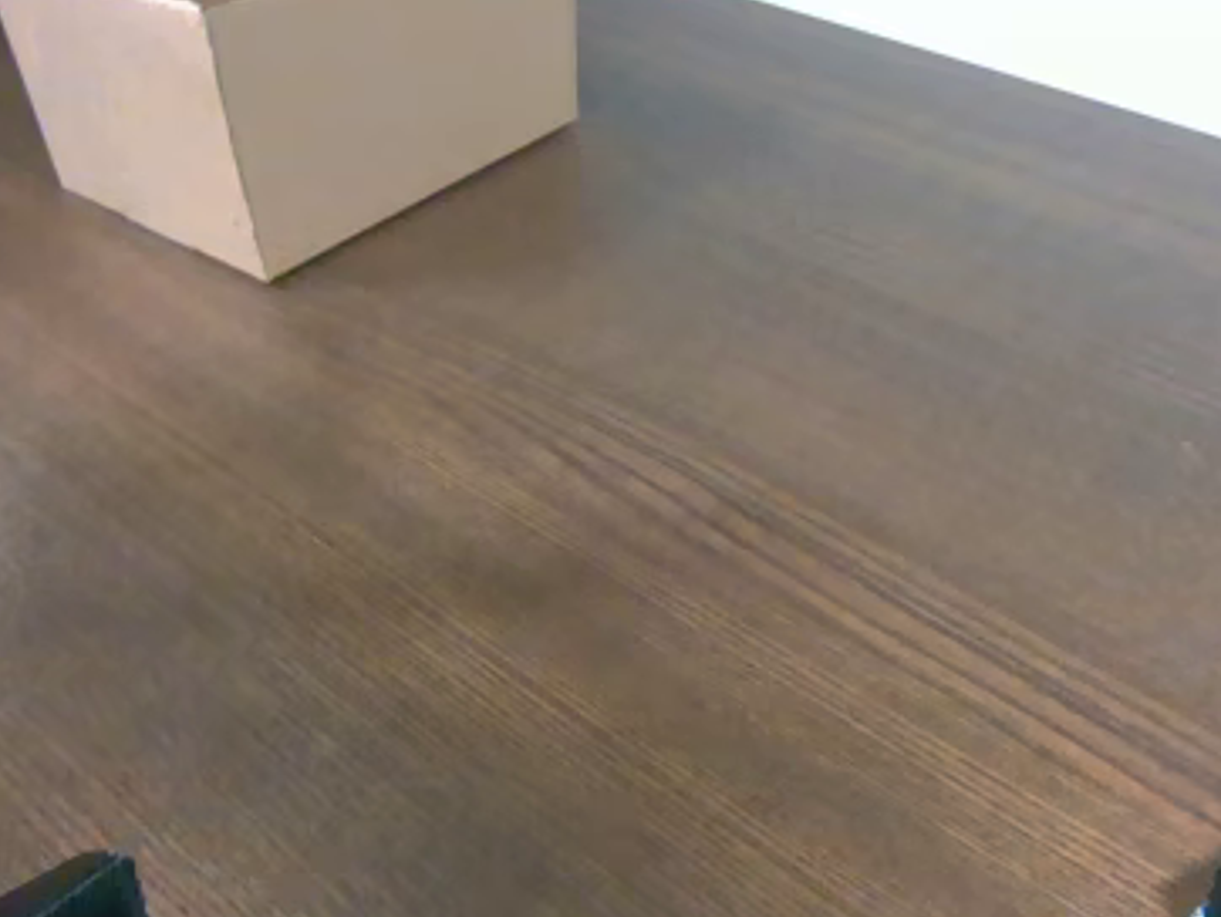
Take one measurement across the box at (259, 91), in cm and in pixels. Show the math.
Physical size ≈ 23.2 cm
Edge pixels: (28, 91), (575, 91)
Apparent size = 575 − 28 = 547 px
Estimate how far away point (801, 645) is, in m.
0.30
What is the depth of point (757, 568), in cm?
32.5
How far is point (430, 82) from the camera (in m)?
0.45
